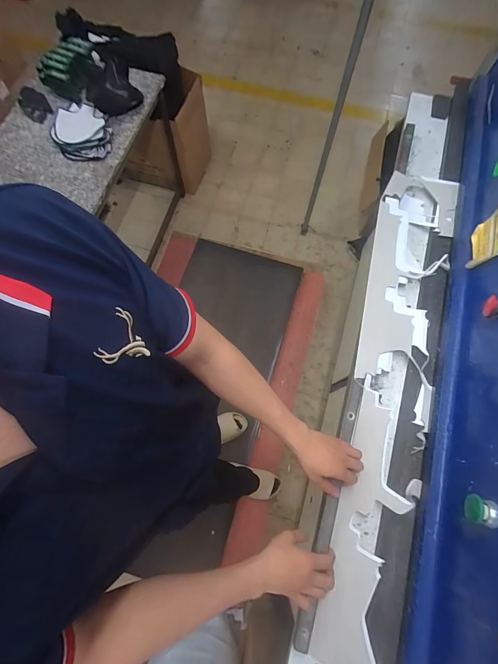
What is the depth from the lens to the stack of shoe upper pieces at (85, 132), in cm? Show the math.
Edges: (50, 132), (112, 132)
Physical size across the view ≈ 23.9 cm
Apparent size = 112 − 50 = 62 px
Focal length ≈ 310 px
Depth = focal length × physical size ÷ apparent size = 310 × 23.9 ÷ 62 = 119.5 cm
